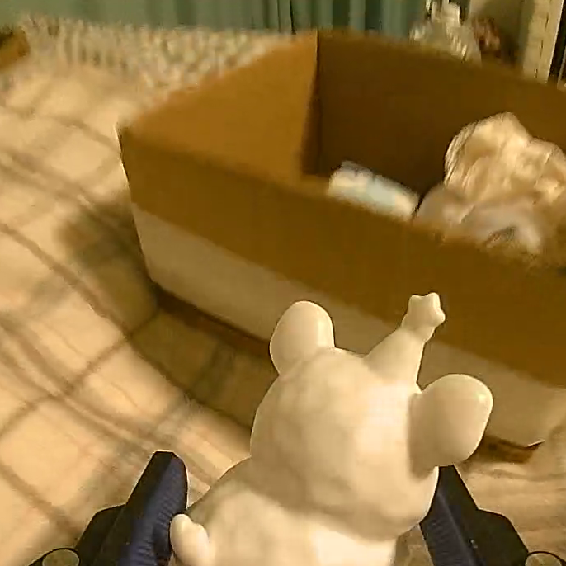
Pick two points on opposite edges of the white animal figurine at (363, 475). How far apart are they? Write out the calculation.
Physical span ≈ 3.8 cm
Endpoints: (255, 419), (428, 509)
Span in the image = √((428 - 255)² + (509 - 419)²) = 195 px
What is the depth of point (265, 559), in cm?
8.4
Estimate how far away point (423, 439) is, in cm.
8.9
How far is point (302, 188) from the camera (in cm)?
16.9
